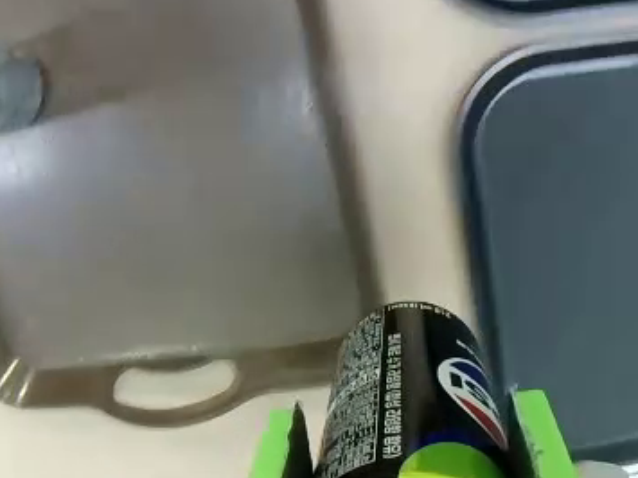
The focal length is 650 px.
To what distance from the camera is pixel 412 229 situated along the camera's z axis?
1.181ft

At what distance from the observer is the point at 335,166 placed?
1.161 ft

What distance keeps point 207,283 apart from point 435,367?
0.262 metres

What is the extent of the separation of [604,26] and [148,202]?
0.276m

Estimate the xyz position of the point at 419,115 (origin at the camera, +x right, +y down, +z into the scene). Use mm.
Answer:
(54, -66, 342)

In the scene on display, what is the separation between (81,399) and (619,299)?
347mm

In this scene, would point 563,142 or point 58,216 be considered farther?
point 58,216

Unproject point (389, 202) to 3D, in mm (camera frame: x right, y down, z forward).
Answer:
(39, -20, 357)

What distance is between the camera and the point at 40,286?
0.404 meters

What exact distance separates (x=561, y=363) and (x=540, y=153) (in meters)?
0.128

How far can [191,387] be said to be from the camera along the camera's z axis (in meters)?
0.402

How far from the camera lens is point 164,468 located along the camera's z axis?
17.03 inches

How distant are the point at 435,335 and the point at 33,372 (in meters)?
0.361

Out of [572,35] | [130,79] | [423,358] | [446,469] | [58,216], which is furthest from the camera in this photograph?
[58,216]

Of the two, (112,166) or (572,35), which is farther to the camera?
(112,166)

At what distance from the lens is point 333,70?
34.0cm

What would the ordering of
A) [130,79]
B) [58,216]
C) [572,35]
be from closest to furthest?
[572,35] → [130,79] → [58,216]

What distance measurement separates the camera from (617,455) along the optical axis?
0.379 m

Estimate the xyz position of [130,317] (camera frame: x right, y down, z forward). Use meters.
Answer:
(-0.120, 0.049, 0.400)

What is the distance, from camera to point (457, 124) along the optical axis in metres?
0.338

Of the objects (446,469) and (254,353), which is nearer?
(446,469)

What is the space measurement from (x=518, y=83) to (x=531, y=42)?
0.077ft

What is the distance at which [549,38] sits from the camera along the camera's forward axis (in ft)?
1.046
